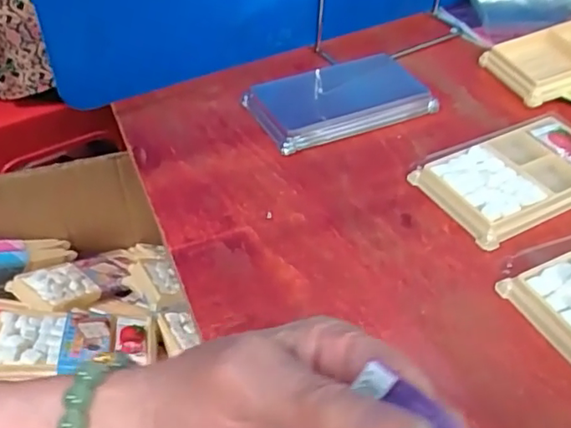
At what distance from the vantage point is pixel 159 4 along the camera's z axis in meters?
0.590

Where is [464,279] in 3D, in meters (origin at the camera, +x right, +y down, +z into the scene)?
(0.106, 0.039, 0.342)

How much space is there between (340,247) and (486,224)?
0.306 ft

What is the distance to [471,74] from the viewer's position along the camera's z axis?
529 mm

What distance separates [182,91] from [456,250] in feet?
0.848

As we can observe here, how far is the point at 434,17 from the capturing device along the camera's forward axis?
1.986 feet

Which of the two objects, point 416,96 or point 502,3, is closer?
point 416,96

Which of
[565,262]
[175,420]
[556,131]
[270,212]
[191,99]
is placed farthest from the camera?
[191,99]

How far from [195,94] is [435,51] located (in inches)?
9.25

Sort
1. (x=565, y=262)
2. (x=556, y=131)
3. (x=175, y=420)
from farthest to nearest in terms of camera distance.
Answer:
(x=556, y=131), (x=565, y=262), (x=175, y=420)

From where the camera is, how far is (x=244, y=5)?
0.539 meters

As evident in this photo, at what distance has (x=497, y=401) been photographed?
0.280m

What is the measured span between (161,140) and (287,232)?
5.45 inches

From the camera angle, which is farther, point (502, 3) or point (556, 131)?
point (502, 3)

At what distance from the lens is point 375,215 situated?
0.380 meters

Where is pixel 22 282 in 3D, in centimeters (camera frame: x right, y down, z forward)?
(-25.9, 6.7, 59.1)

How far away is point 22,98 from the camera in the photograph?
84.6 centimetres

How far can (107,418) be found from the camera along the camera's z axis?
0.209 meters

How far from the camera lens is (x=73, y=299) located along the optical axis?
57.3 cm

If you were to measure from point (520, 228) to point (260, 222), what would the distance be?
0.166 m

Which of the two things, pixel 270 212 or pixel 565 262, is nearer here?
pixel 565 262

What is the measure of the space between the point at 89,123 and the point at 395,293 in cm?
66.9

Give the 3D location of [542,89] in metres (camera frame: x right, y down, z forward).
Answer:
(0.210, -0.102, 0.469)
